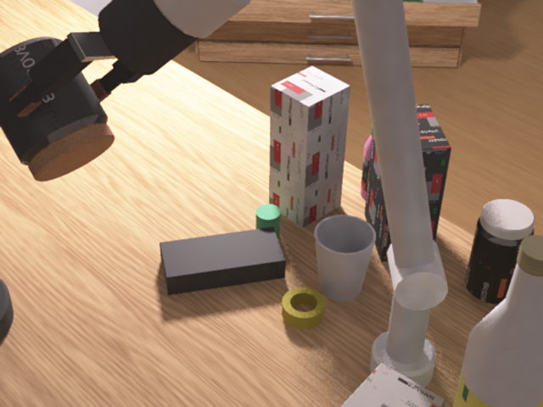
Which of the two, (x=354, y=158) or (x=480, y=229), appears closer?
(x=480, y=229)

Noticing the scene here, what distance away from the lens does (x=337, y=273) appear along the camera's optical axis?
101.0cm

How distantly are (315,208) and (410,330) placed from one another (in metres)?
0.30

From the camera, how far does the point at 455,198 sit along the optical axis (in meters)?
2.35

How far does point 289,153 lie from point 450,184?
4.532ft

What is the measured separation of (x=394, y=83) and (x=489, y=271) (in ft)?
1.25

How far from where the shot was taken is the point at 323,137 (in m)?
1.09

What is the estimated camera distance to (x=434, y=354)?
3.081 ft

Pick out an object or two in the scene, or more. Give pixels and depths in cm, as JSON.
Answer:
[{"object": "box", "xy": [307, 144], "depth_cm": 106.8}]

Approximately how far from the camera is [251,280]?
1064 mm

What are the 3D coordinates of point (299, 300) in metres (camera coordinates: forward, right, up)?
(1.037, 0.034, -0.116)

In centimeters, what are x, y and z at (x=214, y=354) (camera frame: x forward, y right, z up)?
(97.7, -6.5, -17.0)

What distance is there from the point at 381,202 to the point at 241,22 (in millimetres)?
1847

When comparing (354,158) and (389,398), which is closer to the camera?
(389,398)

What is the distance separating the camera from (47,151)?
2.305ft

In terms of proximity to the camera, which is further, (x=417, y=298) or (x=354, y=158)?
(x=354, y=158)

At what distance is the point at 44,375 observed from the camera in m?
0.95

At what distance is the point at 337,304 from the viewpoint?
1.04 meters
